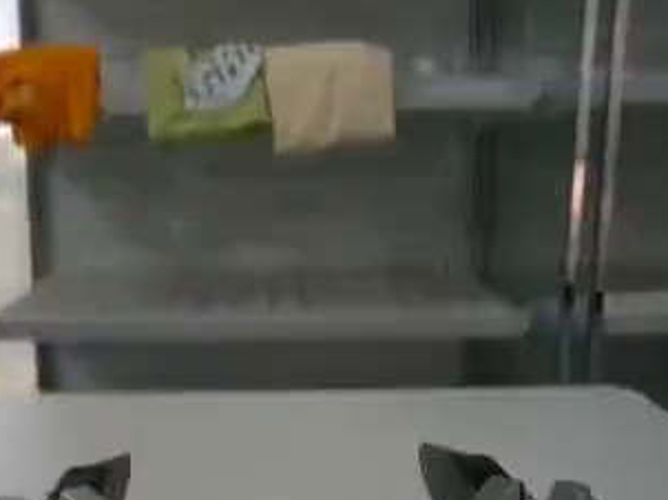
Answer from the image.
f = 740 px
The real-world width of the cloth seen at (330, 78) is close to 187 mm.
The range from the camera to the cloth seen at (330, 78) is 1123 mm.
